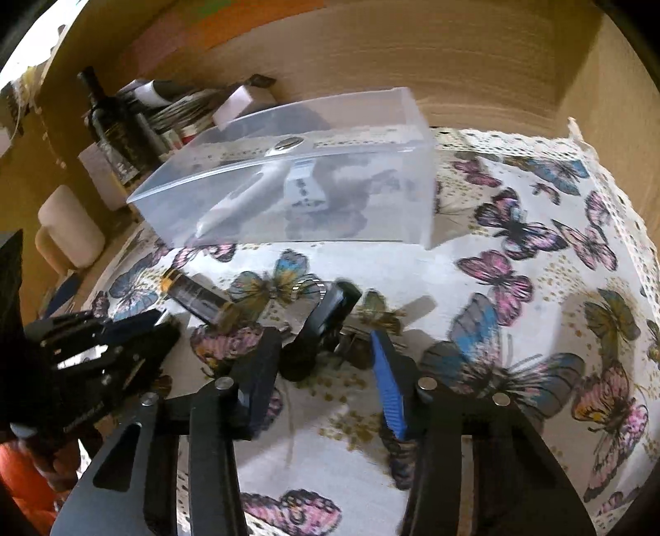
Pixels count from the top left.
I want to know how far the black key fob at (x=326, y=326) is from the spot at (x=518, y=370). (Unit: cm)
10.6cm
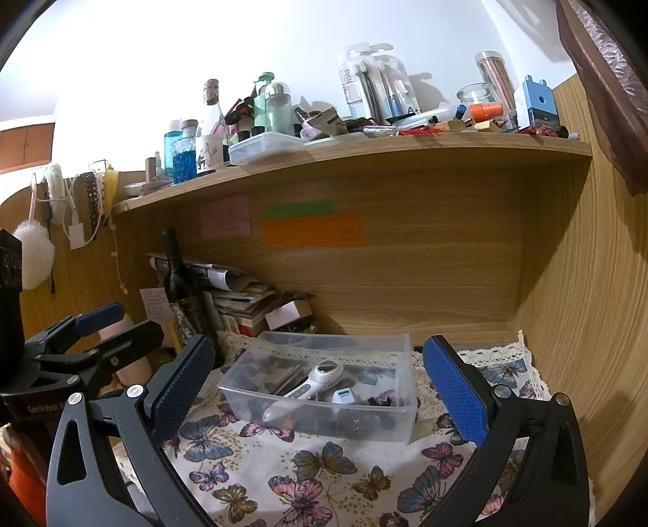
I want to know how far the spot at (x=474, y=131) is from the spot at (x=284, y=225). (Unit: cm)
39.6cm
